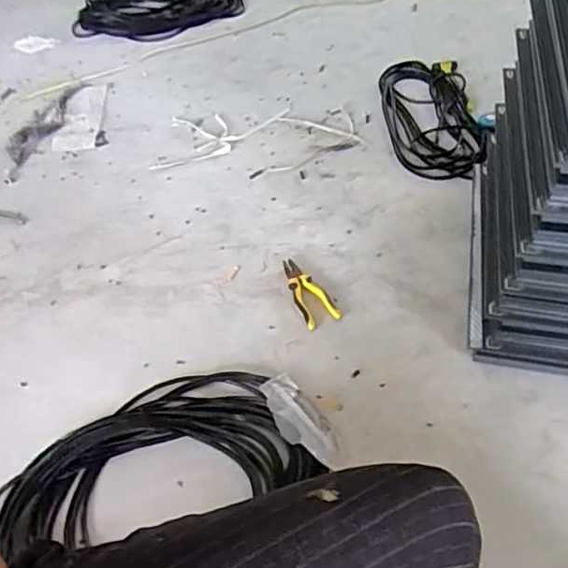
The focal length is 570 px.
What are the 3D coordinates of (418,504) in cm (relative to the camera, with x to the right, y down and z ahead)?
(9.4, 15.4, 39.0)

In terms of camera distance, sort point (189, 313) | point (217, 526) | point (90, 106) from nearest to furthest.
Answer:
point (217, 526) → point (189, 313) → point (90, 106)

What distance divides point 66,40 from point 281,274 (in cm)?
108.5

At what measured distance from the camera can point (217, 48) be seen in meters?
1.75

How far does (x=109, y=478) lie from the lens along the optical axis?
3.029ft

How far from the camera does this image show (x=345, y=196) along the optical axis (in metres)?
1.38

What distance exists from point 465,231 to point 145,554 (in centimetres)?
106.4

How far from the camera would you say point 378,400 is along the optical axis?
1020 mm

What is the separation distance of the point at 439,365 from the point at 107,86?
118.9 cm

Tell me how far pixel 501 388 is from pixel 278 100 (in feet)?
3.41

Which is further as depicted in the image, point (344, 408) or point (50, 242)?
point (50, 242)

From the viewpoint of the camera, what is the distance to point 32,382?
1.07 m

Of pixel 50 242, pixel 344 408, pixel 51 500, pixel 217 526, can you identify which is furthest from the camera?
pixel 50 242

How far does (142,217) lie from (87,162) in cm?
24.6

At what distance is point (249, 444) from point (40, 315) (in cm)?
50.9

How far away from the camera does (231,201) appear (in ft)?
4.50

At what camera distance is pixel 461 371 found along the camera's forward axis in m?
1.04

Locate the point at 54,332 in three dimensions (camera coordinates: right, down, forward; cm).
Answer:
(-44.8, 9.6, 113.1)

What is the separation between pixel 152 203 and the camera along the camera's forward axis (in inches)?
53.02

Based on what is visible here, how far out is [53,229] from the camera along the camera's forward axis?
132.4cm

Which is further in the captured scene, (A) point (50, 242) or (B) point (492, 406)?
(A) point (50, 242)

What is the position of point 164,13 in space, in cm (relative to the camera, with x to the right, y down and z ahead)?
(-37.4, -84.7, 181.5)
